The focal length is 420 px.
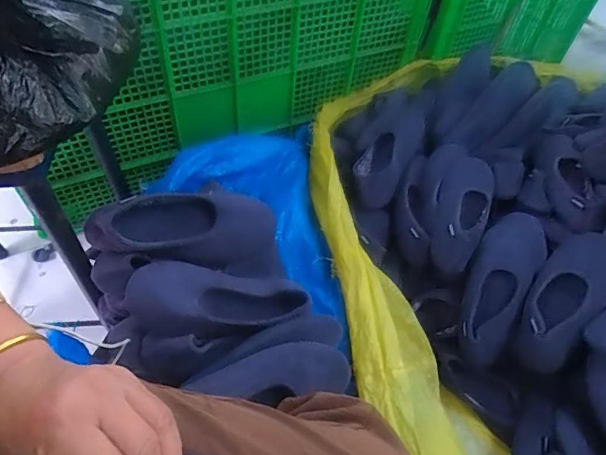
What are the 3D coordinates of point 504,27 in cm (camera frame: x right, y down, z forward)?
(63.1, -62.9, 137.5)

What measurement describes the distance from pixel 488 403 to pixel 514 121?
59.6 centimetres

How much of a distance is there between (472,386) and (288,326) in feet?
1.37

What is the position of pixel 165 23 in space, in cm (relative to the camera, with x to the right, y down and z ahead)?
(-25.3, -37.3, 76.2)

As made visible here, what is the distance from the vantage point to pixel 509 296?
0.79 m

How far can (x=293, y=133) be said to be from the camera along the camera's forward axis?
1070 mm

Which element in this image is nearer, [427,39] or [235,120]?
[235,120]

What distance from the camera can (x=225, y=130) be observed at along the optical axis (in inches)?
38.16

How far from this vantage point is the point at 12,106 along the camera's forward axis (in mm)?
378

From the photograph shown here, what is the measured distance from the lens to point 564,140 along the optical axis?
947mm

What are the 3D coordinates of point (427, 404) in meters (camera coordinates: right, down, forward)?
(0.196, 0.280, 0.685)

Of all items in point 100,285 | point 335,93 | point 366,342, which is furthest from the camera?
point 335,93

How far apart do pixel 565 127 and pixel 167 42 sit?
0.87m

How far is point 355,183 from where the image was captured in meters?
0.93

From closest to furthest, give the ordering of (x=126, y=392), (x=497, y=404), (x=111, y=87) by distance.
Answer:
(x=126, y=392) → (x=111, y=87) → (x=497, y=404)

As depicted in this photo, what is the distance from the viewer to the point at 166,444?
24.9 cm

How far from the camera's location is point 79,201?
2.207ft

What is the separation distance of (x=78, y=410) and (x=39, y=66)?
361mm

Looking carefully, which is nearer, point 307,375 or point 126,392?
point 126,392

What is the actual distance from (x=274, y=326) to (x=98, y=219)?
0.27m

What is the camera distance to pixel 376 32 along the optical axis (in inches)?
40.45

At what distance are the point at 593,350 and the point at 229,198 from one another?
632mm

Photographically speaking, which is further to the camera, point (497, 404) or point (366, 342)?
point (497, 404)
